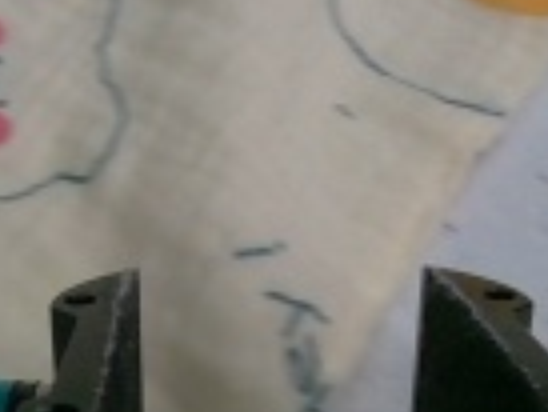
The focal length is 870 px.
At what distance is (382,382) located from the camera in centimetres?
13.0

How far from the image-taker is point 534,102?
0.169 m

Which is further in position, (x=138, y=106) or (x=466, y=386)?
(x=138, y=106)

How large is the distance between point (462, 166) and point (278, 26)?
0.146 ft

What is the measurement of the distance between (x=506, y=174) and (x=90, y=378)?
10.1cm

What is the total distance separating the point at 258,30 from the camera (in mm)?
171

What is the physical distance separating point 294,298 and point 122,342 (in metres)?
0.050

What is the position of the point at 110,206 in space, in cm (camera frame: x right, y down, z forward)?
(-2.7, 0.0, 14.2)

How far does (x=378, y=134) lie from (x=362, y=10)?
0.103 feet

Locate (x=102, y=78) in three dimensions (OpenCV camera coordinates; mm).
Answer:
(-31, -23, 158)

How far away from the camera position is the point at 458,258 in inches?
5.74

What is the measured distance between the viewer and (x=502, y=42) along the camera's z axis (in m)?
0.178

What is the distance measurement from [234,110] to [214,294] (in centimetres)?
3.8

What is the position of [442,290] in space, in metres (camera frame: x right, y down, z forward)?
(0.018, 0.009, 0.095)

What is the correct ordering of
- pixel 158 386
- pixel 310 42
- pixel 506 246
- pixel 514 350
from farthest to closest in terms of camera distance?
1. pixel 310 42
2. pixel 506 246
3. pixel 158 386
4. pixel 514 350

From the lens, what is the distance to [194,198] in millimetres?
145

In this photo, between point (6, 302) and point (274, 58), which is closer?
point (6, 302)

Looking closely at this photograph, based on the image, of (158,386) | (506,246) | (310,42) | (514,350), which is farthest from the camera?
(310,42)

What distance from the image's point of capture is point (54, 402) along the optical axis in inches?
2.90

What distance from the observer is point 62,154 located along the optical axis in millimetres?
147

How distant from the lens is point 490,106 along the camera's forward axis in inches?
6.58

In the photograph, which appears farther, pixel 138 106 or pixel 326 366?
pixel 138 106
